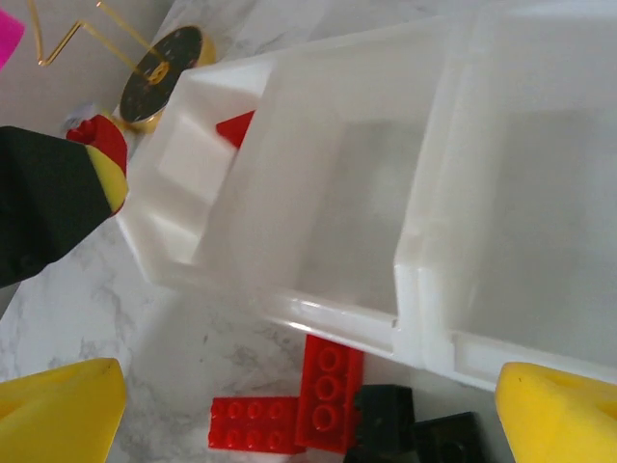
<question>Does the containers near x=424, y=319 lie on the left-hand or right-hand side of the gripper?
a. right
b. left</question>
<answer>a</answer>
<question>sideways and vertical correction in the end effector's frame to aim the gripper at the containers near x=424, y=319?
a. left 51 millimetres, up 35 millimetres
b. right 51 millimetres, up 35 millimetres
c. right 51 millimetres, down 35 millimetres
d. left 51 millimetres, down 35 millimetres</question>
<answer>c</answer>
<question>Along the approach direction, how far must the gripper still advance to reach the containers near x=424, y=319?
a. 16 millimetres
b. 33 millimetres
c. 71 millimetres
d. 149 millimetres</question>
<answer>c</answer>
